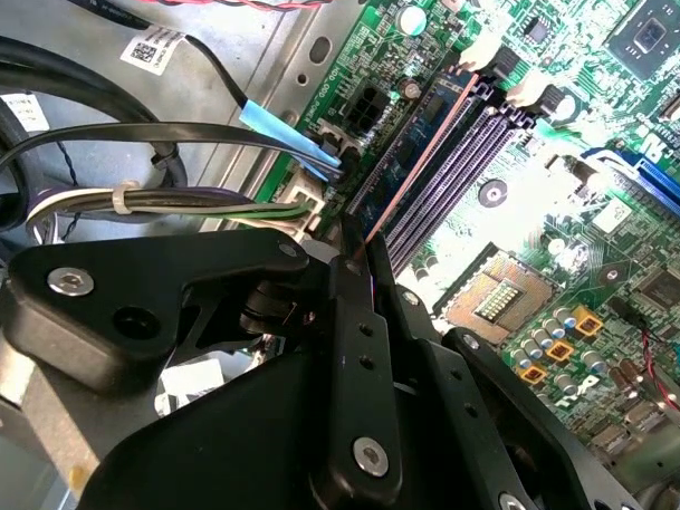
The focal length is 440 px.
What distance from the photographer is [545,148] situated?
170 millimetres

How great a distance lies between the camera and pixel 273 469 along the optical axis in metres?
0.063

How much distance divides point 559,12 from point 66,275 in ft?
0.537

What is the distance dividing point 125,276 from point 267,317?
40 mm

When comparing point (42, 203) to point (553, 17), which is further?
point (553, 17)

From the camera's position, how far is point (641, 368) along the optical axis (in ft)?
0.768

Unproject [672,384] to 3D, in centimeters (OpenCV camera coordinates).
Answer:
(17.0, 6.6, 22.5)

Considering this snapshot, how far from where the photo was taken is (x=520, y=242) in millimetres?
190

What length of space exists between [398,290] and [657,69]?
12.8cm

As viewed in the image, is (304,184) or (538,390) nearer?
(304,184)

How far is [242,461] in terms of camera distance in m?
0.062

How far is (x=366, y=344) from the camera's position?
89 millimetres

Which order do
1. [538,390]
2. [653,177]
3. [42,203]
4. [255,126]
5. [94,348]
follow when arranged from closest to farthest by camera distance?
[94,348] → [42,203] → [255,126] → [653,177] → [538,390]

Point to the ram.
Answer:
(421, 157)

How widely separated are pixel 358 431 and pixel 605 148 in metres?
0.160

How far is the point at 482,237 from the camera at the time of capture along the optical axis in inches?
7.39

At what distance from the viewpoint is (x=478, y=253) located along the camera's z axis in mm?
192

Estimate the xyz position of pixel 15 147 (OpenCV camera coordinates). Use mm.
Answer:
(-90, -30, 121)
